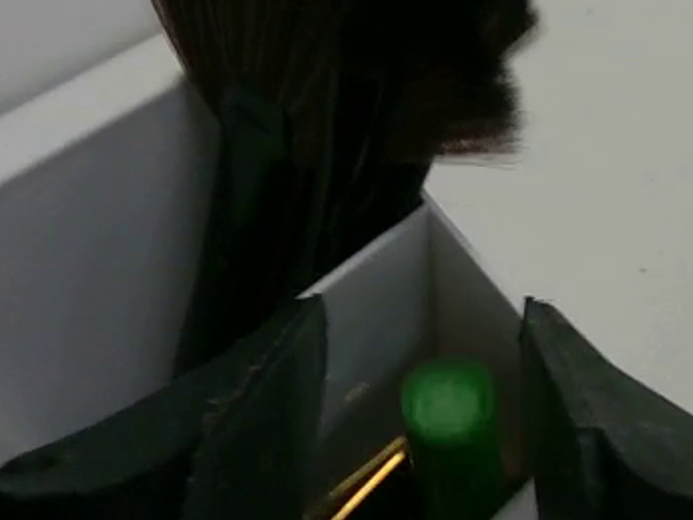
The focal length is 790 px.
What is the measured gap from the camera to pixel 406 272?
16.9 centimetres

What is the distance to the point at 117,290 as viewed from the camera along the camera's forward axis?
18.4cm

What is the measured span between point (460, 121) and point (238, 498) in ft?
0.238

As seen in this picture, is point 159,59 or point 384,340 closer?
point 384,340

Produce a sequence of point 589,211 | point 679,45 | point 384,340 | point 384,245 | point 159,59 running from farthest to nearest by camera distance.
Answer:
point 159,59
point 679,45
point 589,211
point 384,340
point 384,245

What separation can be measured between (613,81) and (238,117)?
0.769ft

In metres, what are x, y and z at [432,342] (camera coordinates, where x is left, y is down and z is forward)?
(-0.022, 0.020, 0.195)

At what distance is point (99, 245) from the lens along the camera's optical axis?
0.573 ft

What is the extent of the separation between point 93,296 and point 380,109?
0.081 meters

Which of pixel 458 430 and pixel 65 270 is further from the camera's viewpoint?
pixel 65 270

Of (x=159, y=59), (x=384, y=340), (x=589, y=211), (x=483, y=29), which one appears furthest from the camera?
(x=159, y=59)

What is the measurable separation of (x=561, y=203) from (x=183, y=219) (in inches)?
6.59

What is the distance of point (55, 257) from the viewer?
0.170 m

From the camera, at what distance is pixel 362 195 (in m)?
0.151

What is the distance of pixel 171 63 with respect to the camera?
1.264ft

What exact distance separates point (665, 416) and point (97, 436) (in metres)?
0.063

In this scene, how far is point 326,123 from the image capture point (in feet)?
0.465

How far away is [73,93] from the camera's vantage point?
38.1 centimetres

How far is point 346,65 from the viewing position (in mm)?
135

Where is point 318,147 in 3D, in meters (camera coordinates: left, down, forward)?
(0.005, -0.021, 0.146)

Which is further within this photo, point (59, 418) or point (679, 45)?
point (679, 45)

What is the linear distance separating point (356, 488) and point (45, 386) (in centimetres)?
8.2

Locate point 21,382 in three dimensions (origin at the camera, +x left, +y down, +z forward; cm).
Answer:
(6.8, 2.6, 18.0)
